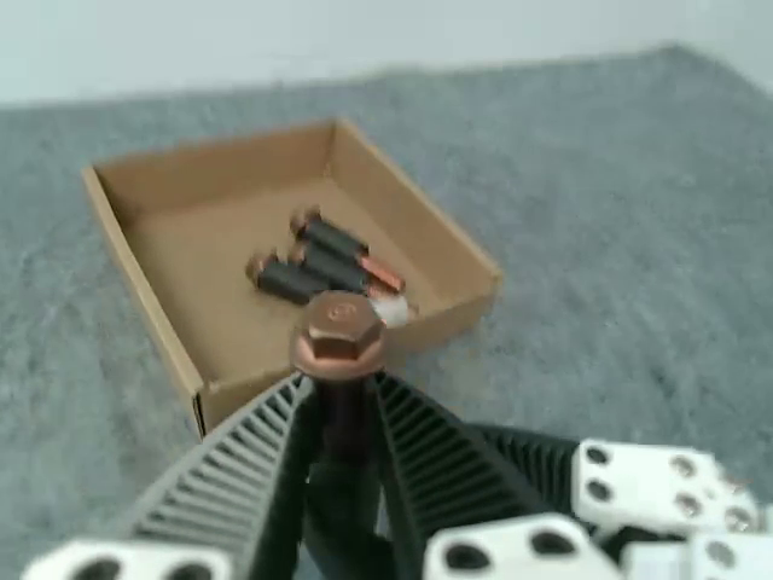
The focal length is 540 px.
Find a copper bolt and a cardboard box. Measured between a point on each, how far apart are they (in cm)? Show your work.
Copper bolt: pixel (336, 347), depth: about 11.3 cm
Cardboard box: pixel (184, 214), depth: about 31.5 cm
Gap across the image: about 12.1 cm
Depth gap = 31.5 - 11.3 = 20.2 cm
Distance = sqrt(gap across the image^2 + depth gap^2) = sqrt(12.1^2 + 20.2^2) = 23.5 cm
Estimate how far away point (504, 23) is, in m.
0.506
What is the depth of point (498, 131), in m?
0.432
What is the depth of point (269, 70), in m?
0.441
